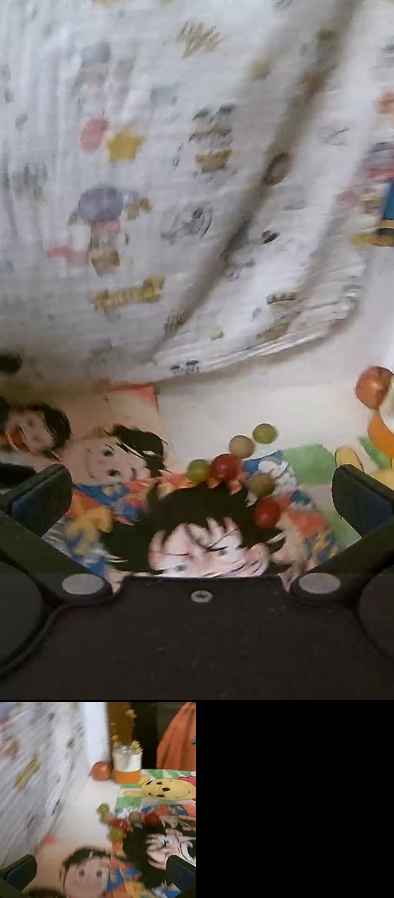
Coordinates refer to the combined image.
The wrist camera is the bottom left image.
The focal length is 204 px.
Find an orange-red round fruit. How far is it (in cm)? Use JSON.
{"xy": [101, 770], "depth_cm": 60.9}
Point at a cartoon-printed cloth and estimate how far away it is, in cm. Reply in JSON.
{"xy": [186, 793], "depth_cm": 51.6}
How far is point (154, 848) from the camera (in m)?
0.344
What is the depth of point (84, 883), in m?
0.287
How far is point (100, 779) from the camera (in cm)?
62.8
